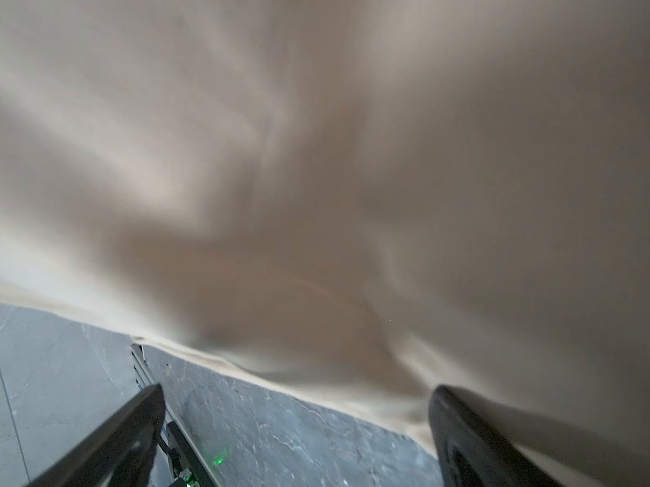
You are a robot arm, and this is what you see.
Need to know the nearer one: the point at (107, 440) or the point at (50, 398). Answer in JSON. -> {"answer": "point at (107, 440)"}
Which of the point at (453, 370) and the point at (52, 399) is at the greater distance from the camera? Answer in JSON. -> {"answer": "point at (52, 399)"}
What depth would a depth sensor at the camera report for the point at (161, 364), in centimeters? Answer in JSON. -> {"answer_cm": 37.4}
